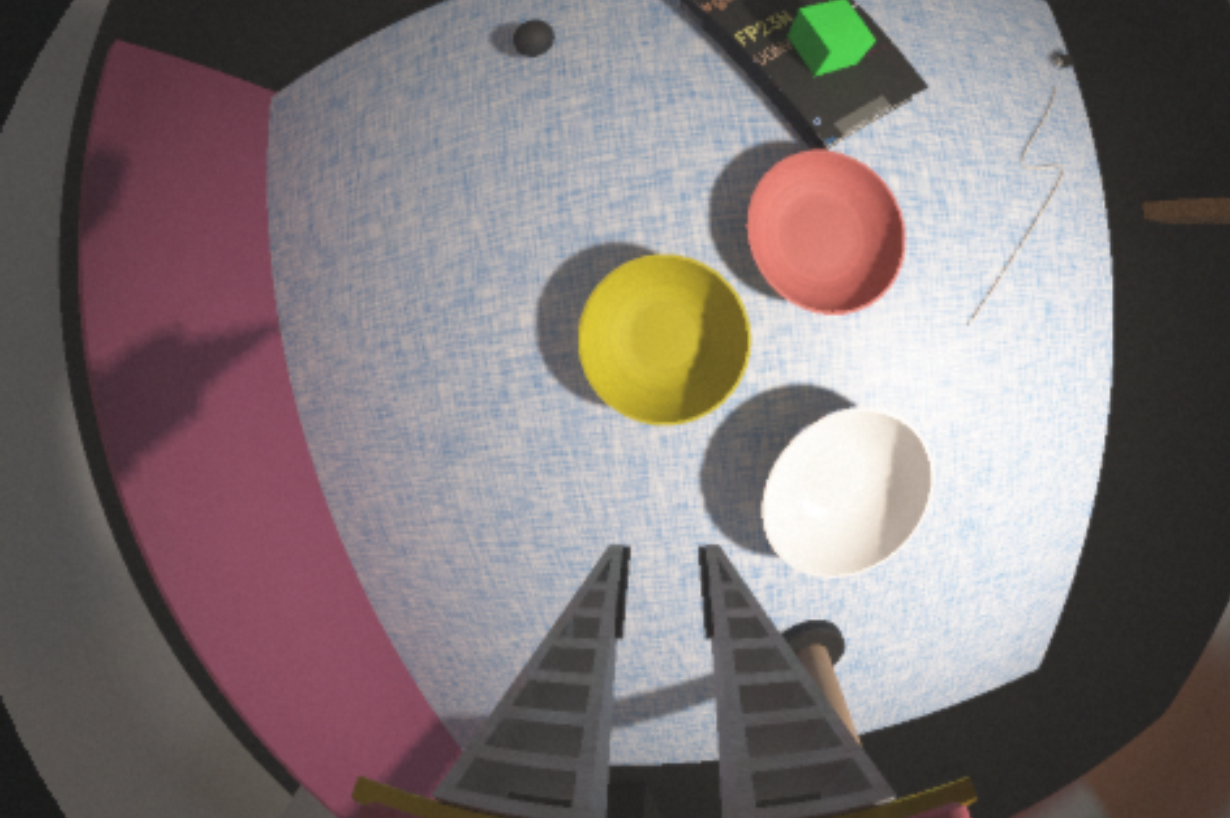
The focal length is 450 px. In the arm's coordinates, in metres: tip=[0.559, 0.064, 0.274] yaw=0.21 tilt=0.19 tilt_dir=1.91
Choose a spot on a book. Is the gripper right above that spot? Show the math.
Book: at (772, 61)
Going straight down, the gripper lands at: (672, 382)
Error right in the picture ≈ 0.086 m
Error up in the picture ≈ 0.297 m
Picture right, in the arm's axes = (cos(yaw), sin(yaw)) = (cos(0.21), sin(0.21)) = (0.978, 0.208)
Picture up, in the arm's axes = (-sin(yaw), cos(yaw)) = (-0.208, 0.978)
Move = error right · picture right + error up · picture up = 0.086 · (0.978, 0.208) + 0.297 · (-0.208, 0.978) = (0.022, 0.308) m
Goal = tip + move = (0.559, 0.064) + (0.022, 0.308) = (0.581, 0.372) m
Distance to move = √(0.022² + 0.308²) = 0.309 m
Lined up (within 0.02 m)? 0.309 ≥ 0.02, so no
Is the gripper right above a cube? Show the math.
Cube: at (829, 37)
Going straight down, the gripper lands at: (672, 382)
Error right in the picture ≈ 0.123 m
Error up in the picture ≈ 0.301 m
Picture right, in the arm's axes = (cos(yaw), sin(yaw)) = (cos(0.21), sin(0.21)) = (0.978, 0.208)
Picture up, in the arm's axes = (-sin(yaw), cos(yaw)) = (-0.208, 0.978)
Move = error right · picture right + error up · picture up = 0.123 · (0.978, 0.208) + 0.301 · (-0.208, 0.978) = (0.058, 0.320) m
Goal = tip + move = (0.559, 0.064) + (0.058, 0.320) = (0.617, 0.384) m
Distance to move = √(0.058² + 0.320²) = 0.325 m
Lined up (within 0.02 m)? 0.325 ≥ 0.02, so no
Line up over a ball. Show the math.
Ball: at (532, 37)
Going straight down, the gripper lands at: (672, 382)
Error right in the picture ≈ -0.127 m
Error up in the picture ≈ 0.328 m
Picture right, in the arm's axes = (cos(yaw), sin(yaw)) = (cos(0.21), sin(0.21)) = (0.978, 0.208)
Picture up, in the arm's axes = (-sin(yaw), cos(yaw)) = (-0.208, 0.978)
Move = error right · picture right + error up · picture up = -0.127 · (0.978, 0.208) + 0.328 · (-0.208, 0.978) = (-0.192, 0.294) m
Goal = tip + move = (0.559, 0.064) + (-0.192, 0.294) = (0.367, 0.358) m
Distance to move = √((-0.192)² + 0.294²) = 0.351 m
Lined up to begin with (within 0.02 m)? 0.351 ≥ 0.02, so no
